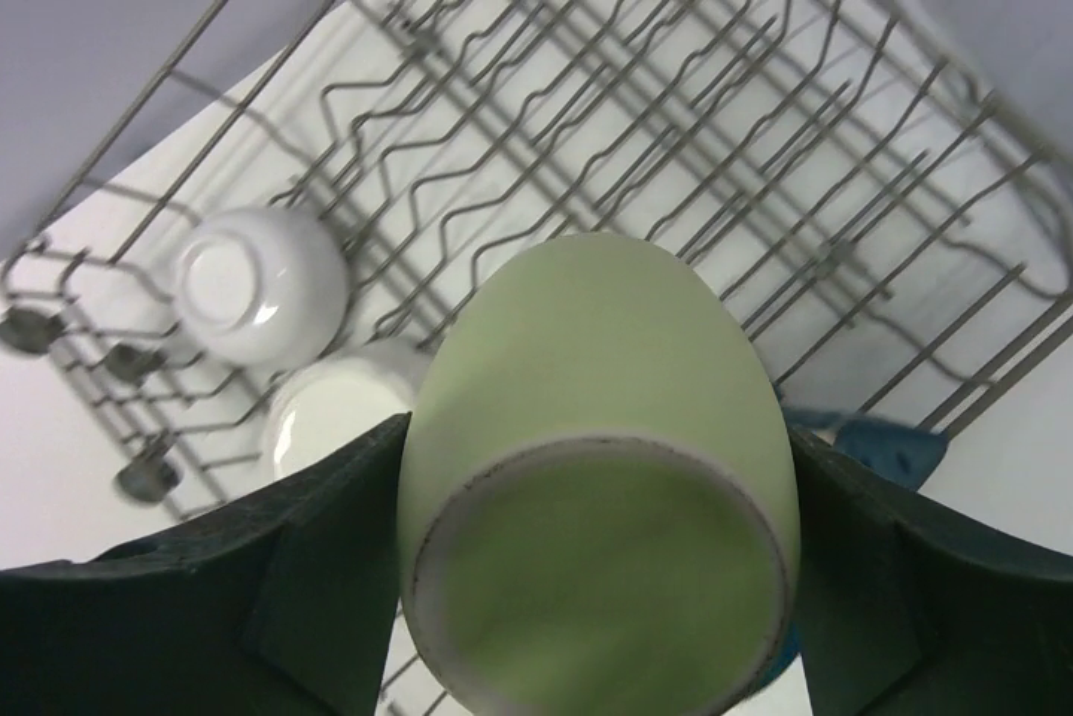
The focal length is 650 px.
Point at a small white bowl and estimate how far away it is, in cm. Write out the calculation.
Location: (260, 291)
Edges: (260, 208), (260, 366)
Size in the image = 366 − 208 = 158 px
Real size ≈ 9.7 cm
Distance = focal length × real size ÷ size in the image = 650 × 9.7 ÷ 158 = 39.9 cm
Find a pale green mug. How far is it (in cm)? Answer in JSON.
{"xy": [598, 495], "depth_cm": 9.2}
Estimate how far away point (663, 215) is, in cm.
39.7
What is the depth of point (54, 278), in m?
0.485
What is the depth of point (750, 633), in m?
0.101
